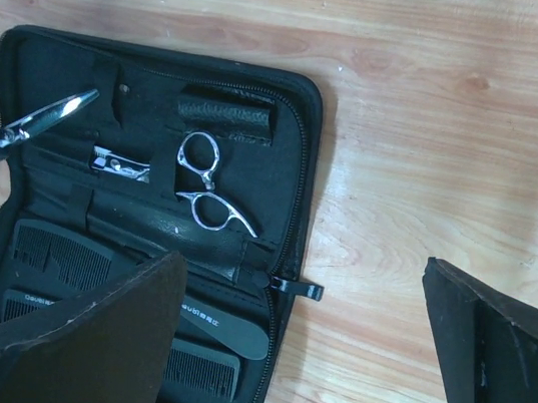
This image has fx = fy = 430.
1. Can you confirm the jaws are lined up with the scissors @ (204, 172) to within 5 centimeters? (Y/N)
N
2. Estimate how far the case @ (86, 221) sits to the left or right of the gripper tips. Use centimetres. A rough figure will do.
15 centimeters to the left
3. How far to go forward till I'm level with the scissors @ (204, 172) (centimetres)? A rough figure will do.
~8 centimeters
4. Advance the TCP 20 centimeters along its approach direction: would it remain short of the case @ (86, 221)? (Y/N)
N
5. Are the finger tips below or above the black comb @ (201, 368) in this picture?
above
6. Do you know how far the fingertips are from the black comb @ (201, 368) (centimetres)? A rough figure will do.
~13 centimeters
